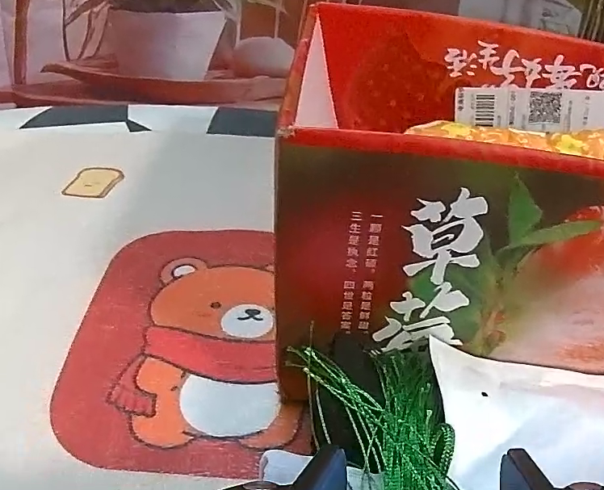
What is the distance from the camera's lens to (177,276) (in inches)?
12.99

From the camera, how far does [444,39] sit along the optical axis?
370 millimetres

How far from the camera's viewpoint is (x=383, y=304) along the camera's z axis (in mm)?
221

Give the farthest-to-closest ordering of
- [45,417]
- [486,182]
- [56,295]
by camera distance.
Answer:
[56,295]
[45,417]
[486,182]

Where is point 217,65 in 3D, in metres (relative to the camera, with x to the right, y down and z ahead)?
(-0.100, -0.201, 0.660)

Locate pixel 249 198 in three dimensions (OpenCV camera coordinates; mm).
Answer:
(-35, -31, 403)

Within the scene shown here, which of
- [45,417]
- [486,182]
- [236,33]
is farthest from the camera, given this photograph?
[236,33]

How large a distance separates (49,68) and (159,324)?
510 mm

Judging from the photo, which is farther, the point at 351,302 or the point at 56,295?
the point at 56,295

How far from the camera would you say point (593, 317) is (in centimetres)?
21.8

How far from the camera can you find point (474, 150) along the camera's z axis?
186 mm

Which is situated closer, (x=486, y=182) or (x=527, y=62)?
(x=486, y=182)

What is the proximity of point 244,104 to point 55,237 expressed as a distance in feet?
1.204

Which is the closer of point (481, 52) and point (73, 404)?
point (73, 404)

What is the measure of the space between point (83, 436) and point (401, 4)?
533 millimetres

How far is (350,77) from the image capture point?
38.7cm

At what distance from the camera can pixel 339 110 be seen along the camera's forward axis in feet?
1.311

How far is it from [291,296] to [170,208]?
0.191m

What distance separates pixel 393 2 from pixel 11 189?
0.419m

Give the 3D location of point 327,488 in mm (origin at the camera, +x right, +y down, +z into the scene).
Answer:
(4, 49, 115)

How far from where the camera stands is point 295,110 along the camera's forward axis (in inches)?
8.31

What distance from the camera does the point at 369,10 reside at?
36.3 cm
